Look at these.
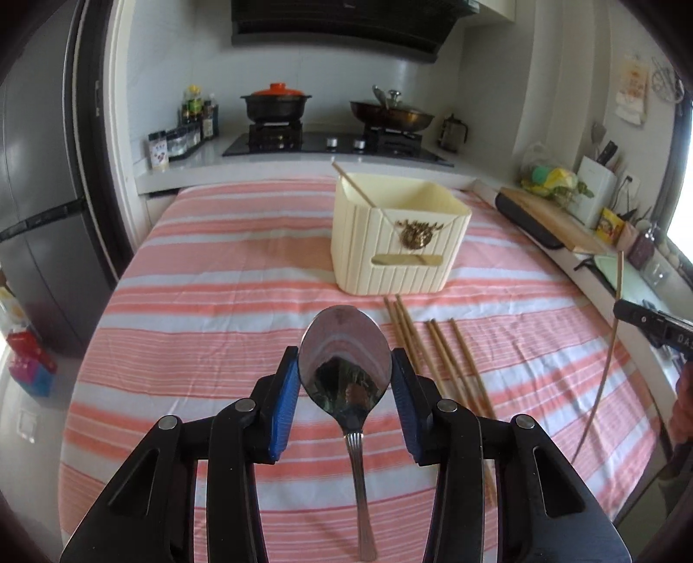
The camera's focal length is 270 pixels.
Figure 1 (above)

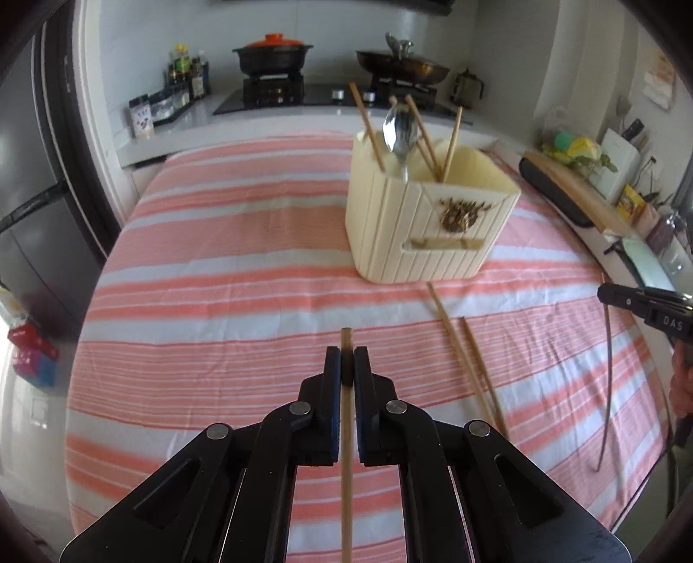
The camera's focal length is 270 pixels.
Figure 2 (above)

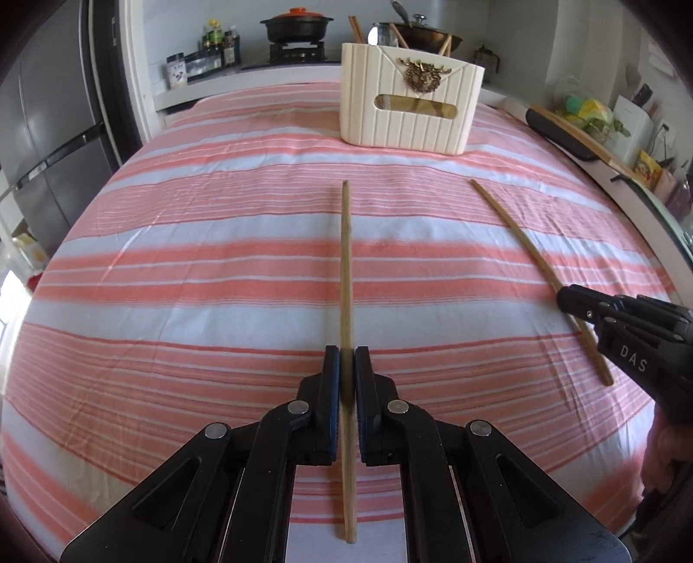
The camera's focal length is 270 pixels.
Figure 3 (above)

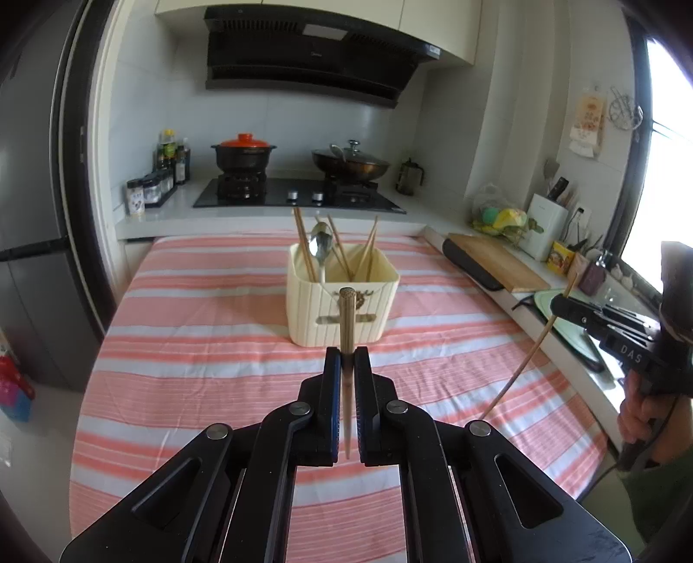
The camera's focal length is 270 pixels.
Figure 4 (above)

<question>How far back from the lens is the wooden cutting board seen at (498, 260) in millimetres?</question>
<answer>701 mm</answer>
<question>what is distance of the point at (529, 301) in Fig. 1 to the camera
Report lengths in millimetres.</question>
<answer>377 mm</answer>
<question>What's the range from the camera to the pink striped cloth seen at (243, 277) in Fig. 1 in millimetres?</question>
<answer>349 mm</answer>
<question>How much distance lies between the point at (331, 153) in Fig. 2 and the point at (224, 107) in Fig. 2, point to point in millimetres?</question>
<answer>378 mm</answer>
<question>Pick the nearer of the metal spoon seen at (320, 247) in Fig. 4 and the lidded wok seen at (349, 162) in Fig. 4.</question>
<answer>the metal spoon</answer>
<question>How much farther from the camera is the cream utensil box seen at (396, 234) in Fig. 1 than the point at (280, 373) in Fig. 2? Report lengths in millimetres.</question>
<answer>81 mm</answer>
